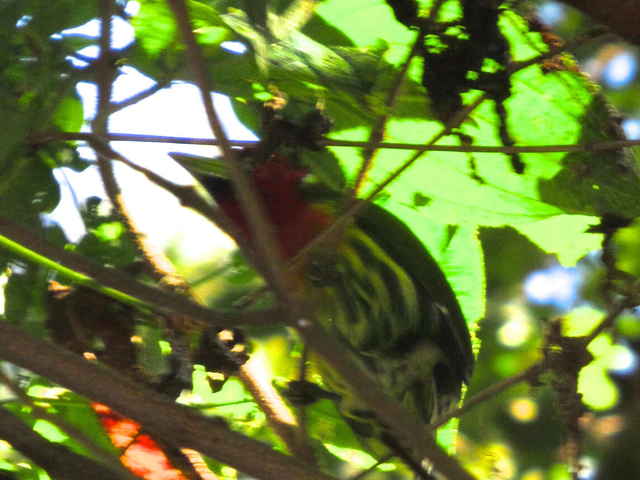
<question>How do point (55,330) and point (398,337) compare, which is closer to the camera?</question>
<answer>Point (55,330), by the look of it.</answer>
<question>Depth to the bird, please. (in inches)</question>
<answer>Close to 17.0 inches.</answer>
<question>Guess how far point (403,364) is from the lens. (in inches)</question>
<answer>The camera is 17.4 inches from point (403,364).</answer>
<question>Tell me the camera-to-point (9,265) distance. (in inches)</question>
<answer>Maybe 15.6 inches.</answer>
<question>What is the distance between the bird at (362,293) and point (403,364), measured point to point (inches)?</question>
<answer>approx 1.2 inches</answer>
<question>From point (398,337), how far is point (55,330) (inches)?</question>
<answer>roughly 4.7 inches</answer>
